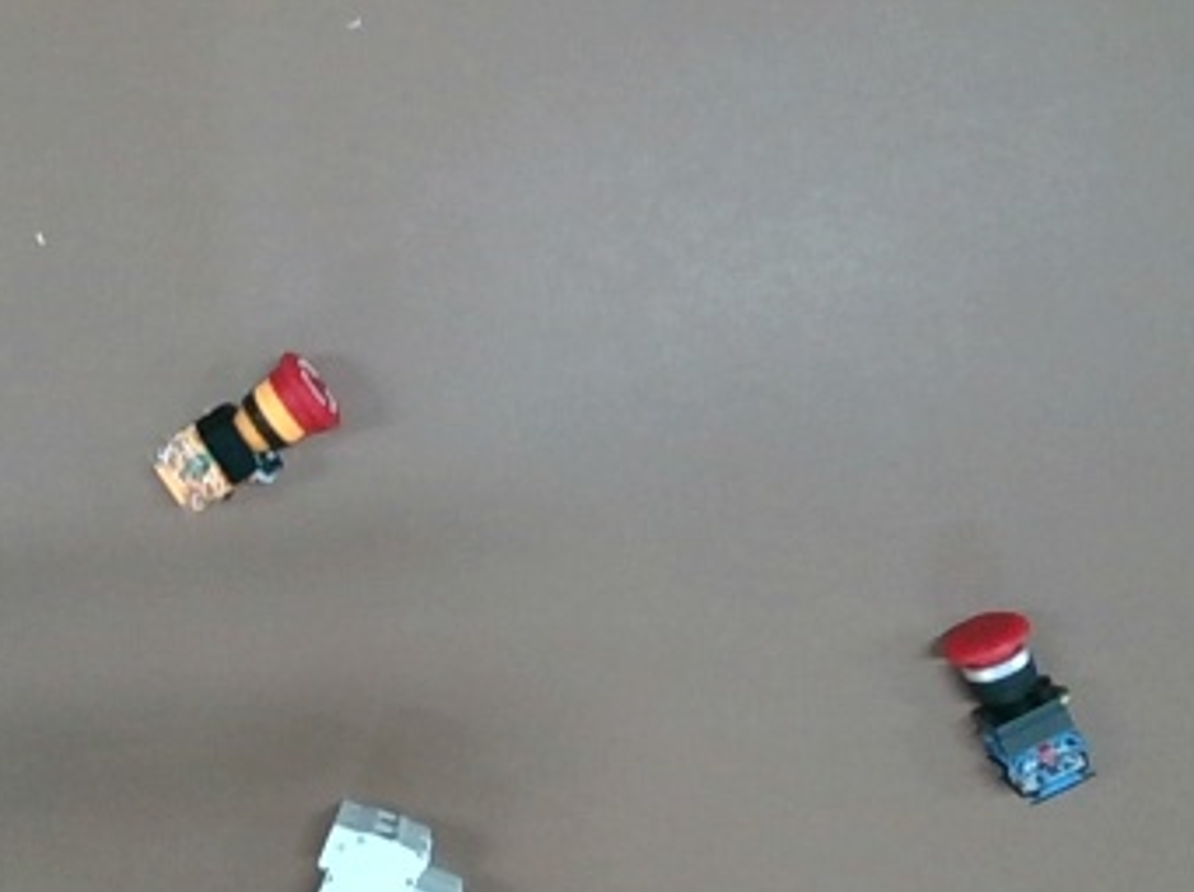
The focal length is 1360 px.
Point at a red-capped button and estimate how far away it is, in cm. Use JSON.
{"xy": [989, 638], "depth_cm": 58.0}
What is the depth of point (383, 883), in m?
0.586
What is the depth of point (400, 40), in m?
0.587
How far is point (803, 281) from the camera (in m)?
0.594
